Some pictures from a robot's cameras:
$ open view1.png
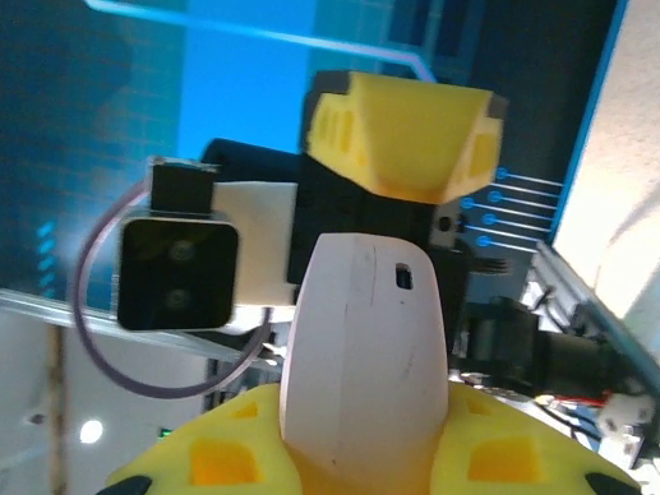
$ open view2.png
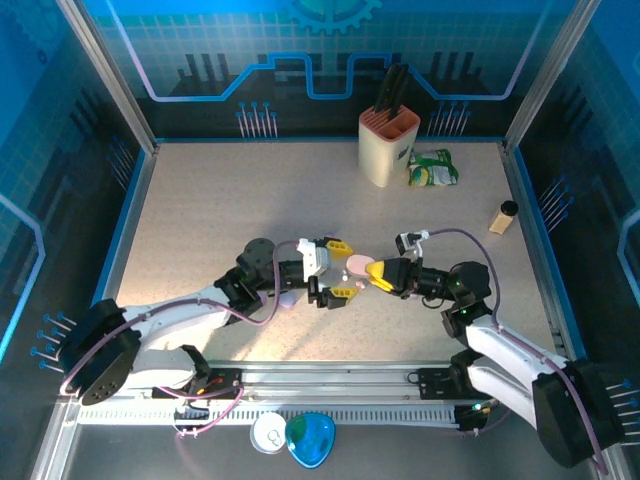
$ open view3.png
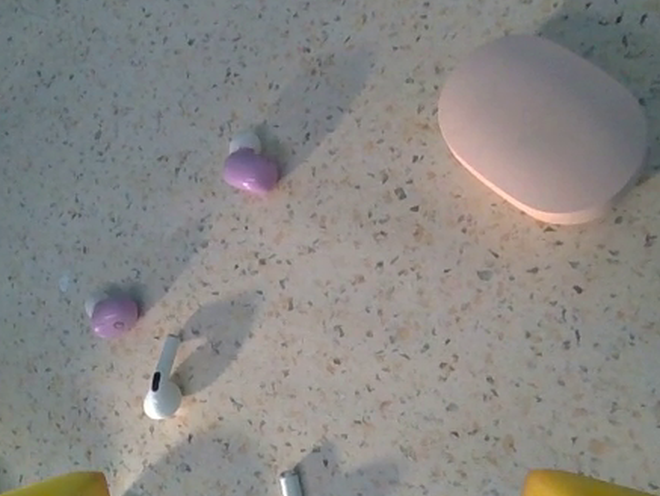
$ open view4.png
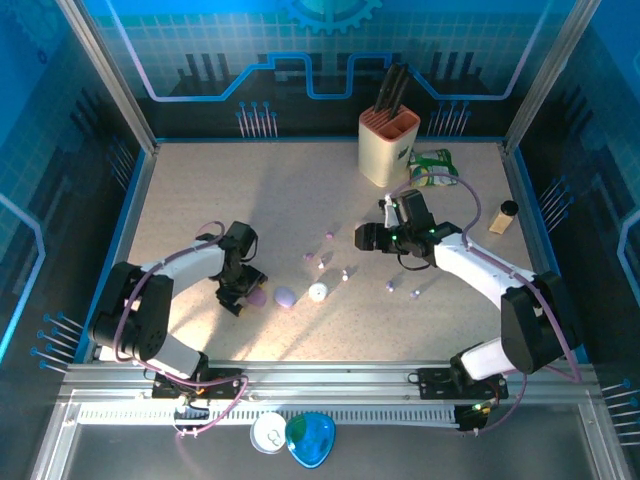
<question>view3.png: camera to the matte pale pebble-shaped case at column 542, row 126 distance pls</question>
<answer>Judging by eye, the matte pale pebble-shaped case at column 542, row 126 is 164 millimeters from the camera.</answer>
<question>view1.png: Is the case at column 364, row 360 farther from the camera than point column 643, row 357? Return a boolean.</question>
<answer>false</answer>
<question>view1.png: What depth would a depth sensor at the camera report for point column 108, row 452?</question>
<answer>Measured from the camera, point column 108, row 452 is 3570 millimeters away.</answer>
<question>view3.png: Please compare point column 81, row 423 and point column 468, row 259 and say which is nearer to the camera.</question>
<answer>Of point column 81, row 423 and point column 468, row 259, nearest the camera position is point column 468, row 259.</answer>
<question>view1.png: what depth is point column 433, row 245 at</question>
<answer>The camera sees point column 433, row 245 at a depth of 180 millimeters.</answer>
